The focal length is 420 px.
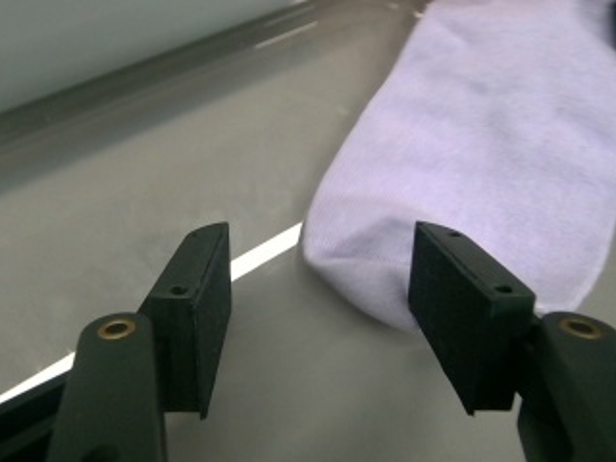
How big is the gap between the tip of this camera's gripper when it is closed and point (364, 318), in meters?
0.02

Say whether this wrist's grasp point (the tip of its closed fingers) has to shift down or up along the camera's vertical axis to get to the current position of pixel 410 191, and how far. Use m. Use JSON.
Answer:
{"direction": "up", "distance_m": 0.019}

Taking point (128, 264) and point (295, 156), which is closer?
point (128, 264)

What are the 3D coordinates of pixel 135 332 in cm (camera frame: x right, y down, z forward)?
(-2.6, 1.5, 6.0)

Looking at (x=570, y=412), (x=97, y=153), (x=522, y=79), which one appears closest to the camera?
(x=570, y=412)

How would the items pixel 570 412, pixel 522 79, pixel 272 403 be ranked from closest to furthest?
pixel 570 412 → pixel 272 403 → pixel 522 79

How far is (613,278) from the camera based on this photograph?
0.14 m

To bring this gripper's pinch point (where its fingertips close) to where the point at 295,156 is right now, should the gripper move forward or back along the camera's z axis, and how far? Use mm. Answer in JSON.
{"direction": "forward", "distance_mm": 26}

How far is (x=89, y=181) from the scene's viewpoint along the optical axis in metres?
0.12

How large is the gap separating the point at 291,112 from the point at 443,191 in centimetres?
6.0

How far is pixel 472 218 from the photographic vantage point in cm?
11.9

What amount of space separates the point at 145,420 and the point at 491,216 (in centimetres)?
10.6

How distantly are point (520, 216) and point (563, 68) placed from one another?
6.8 cm

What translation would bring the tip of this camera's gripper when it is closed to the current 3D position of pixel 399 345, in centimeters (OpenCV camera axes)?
(2.4, 2.5, 0.6)

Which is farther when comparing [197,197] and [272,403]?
[197,197]

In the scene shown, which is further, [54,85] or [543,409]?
[54,85]

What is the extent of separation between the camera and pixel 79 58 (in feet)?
0.40

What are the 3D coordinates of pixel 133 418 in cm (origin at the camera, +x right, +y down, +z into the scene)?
(-1.9, 2.1, 4.5)

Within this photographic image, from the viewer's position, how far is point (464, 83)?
0.15 metres

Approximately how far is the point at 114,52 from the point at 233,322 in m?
0.09

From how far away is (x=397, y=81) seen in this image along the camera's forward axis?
145 mm

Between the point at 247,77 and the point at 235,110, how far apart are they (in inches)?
0.64

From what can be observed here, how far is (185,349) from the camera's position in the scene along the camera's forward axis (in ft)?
0.22

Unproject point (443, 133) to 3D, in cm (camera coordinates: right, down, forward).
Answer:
(4.2, -3.1, 13.5)

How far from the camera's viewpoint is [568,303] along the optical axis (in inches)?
4.45

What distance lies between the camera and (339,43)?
16.8cm

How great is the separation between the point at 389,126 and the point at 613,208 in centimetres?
7.0
